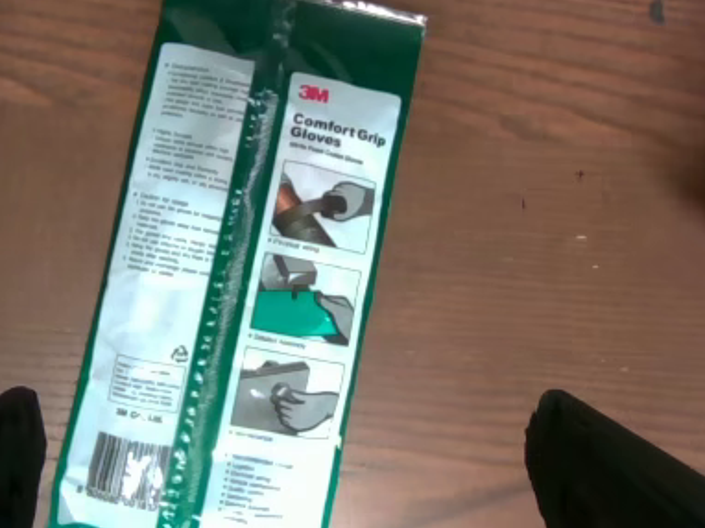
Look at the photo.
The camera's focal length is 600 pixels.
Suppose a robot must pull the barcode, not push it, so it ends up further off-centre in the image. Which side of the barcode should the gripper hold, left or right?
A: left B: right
A
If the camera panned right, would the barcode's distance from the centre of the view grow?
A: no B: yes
B
